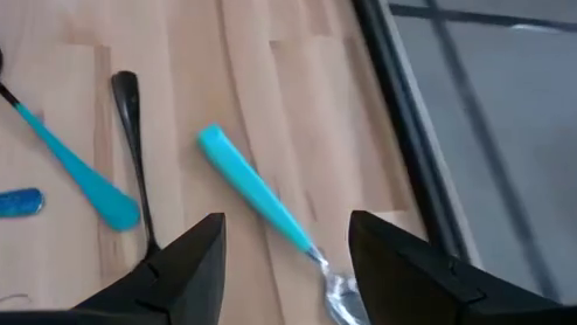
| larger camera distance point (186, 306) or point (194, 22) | point (194, 22) |
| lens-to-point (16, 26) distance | 266 mm |
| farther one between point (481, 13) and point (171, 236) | point (481, 13) |
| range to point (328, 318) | 256 mm |
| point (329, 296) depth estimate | 258 mm |
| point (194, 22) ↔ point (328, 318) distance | 255 mm |
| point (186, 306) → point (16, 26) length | 299 mm |
